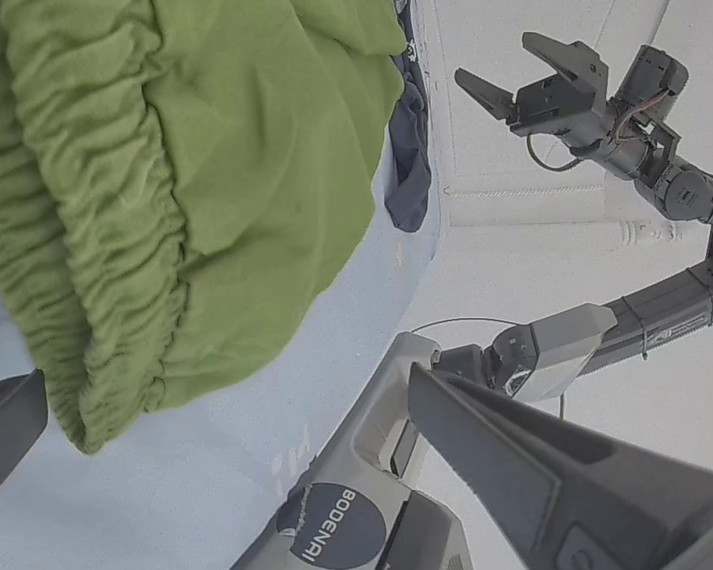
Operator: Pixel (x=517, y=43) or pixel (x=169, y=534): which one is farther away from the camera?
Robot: Pixel (x=517, y=43).
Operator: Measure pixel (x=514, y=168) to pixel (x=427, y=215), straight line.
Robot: 0.289 metres.
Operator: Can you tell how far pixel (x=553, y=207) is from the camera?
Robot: 0.878 metres.
